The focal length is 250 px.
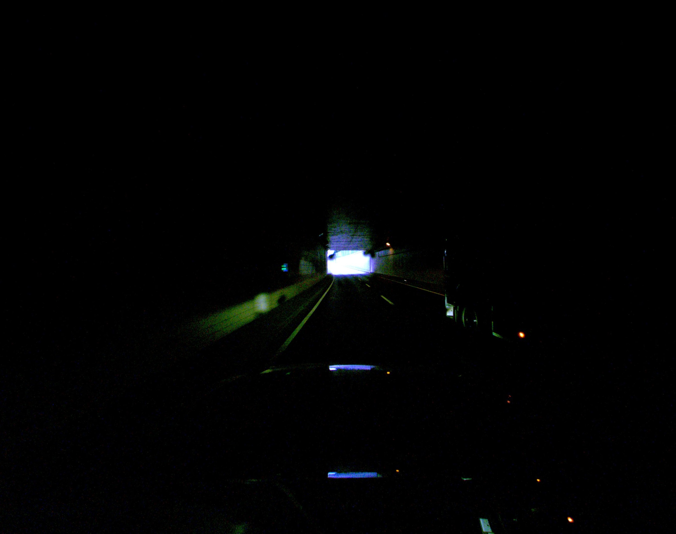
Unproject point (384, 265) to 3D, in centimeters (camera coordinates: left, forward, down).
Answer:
(-639, 3834, 2)

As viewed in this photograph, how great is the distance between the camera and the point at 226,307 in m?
5.28

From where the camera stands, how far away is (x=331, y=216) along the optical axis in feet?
52.5

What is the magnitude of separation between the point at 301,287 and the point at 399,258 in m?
17.6

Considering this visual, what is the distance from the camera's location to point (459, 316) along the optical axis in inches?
204

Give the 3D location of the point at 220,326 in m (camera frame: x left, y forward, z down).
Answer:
(2.40, 4.98, 1.18)

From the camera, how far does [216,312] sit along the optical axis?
4.83m

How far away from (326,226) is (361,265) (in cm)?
4893

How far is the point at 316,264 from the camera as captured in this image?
72.1ft

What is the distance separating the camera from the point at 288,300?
10.7m

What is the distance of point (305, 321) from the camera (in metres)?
7.26

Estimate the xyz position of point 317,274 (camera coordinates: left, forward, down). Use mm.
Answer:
(2266, 22661, 787)

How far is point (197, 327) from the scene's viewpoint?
415 cm

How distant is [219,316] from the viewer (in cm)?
492
